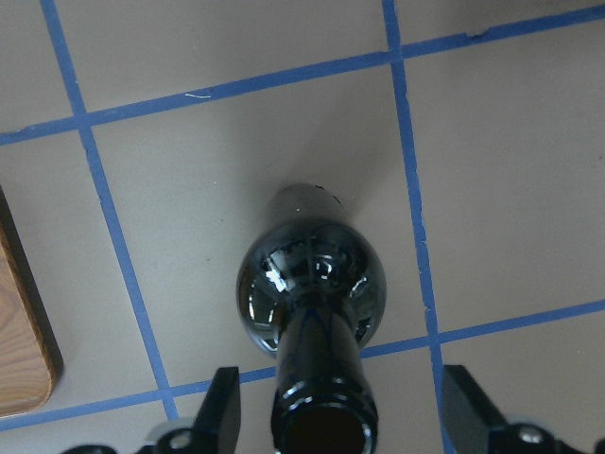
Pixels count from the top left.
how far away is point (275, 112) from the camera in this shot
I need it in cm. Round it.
33 cm

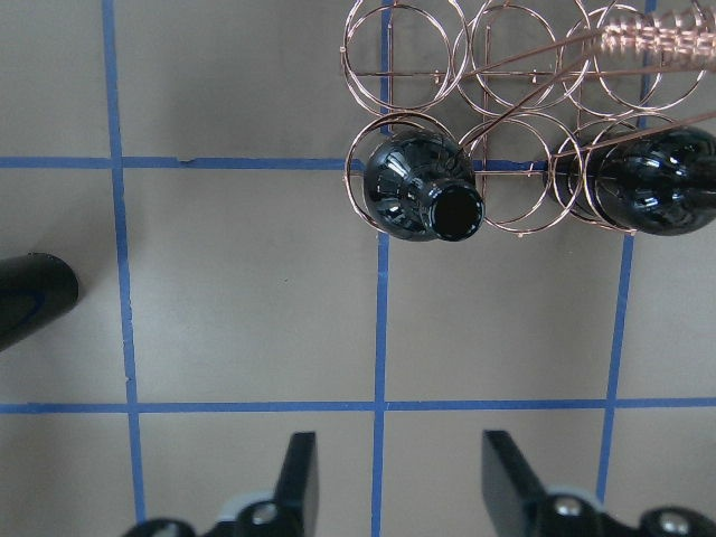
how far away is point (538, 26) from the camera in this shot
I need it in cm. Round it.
45 cm

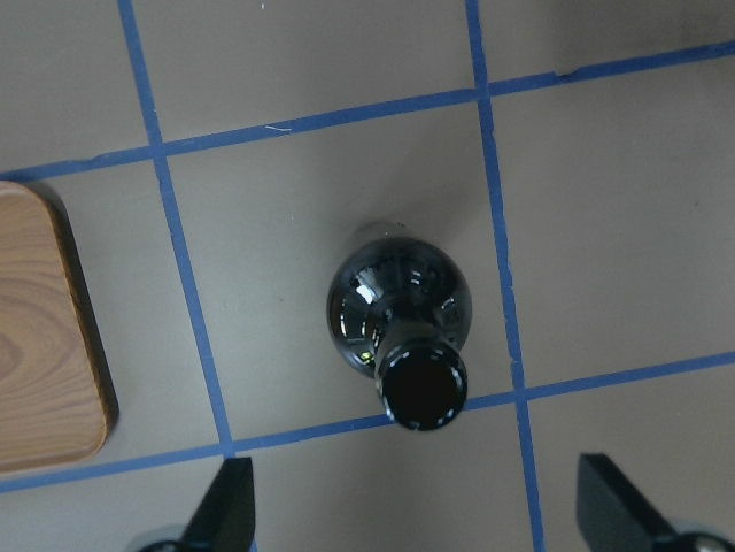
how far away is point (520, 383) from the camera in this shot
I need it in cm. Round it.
43 cm

